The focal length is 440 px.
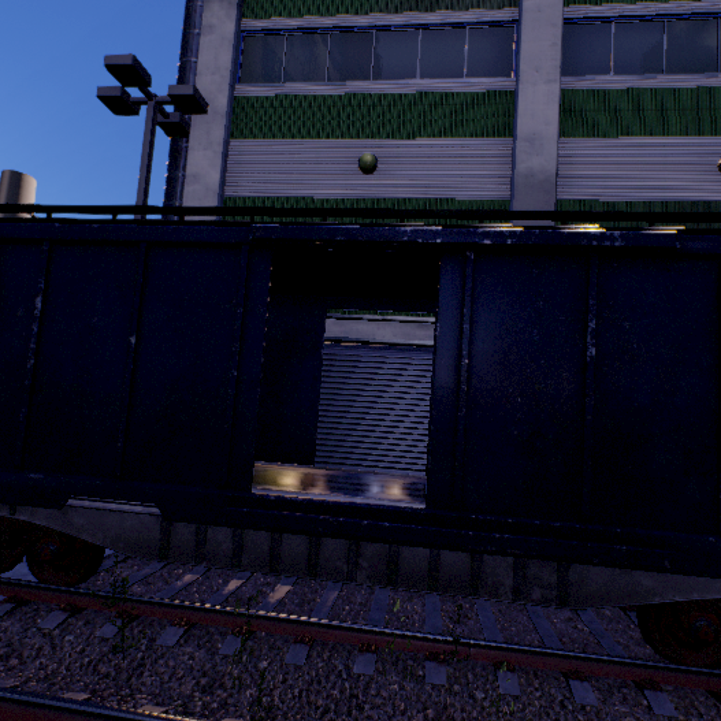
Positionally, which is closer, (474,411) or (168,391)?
(474,411)

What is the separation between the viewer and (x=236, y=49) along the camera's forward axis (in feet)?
38.5

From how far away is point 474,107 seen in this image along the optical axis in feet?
35.2

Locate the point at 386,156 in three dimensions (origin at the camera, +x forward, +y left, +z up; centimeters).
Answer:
(1088, -66, 492)

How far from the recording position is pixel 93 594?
17.3 ft

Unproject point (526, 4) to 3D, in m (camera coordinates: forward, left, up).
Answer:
(10.65, -3.93, 8.36)

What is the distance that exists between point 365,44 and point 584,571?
1259 cm

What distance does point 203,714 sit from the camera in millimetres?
3852

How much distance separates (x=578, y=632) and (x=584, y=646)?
370 millimetres

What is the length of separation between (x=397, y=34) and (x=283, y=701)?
13.7m

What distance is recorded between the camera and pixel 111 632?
502cm

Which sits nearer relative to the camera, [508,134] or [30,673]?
[30,673]

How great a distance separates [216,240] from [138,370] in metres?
1.85

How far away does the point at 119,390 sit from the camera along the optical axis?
546 cm

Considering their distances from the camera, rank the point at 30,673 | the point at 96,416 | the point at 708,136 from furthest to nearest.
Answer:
the point at 708,136 → the point at 96,416 → the point at 30,673

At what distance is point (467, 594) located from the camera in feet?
15.4

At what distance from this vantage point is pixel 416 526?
15.0ft

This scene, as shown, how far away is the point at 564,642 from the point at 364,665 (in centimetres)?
271

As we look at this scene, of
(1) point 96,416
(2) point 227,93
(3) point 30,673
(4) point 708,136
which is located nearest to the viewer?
(3) point 30,673

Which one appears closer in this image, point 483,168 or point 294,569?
point 294,569

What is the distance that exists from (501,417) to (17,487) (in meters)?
5.89

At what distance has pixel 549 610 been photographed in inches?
247

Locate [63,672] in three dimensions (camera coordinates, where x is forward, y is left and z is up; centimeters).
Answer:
(443, 303, -320)
